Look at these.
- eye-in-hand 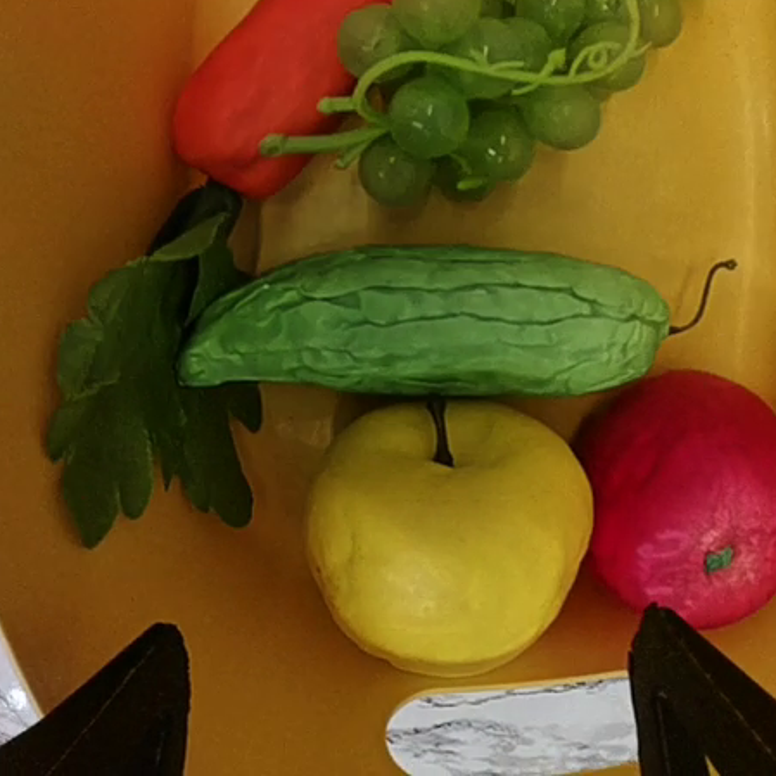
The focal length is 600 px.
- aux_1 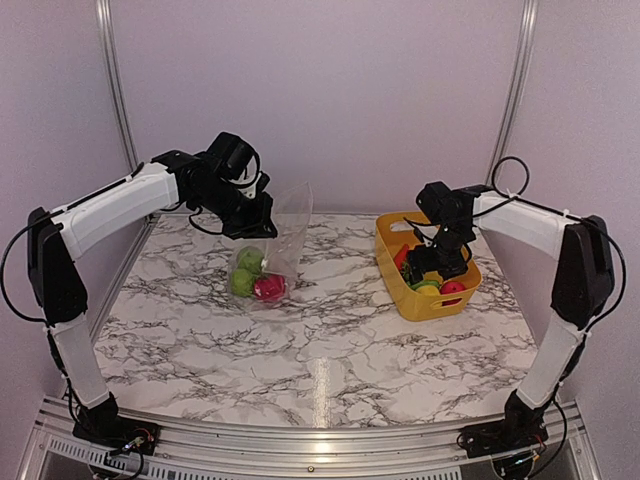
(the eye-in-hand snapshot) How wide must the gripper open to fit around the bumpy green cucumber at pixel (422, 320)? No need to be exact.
0.04m.
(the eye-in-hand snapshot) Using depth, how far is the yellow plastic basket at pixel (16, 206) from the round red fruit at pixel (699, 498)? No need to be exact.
0.16m.
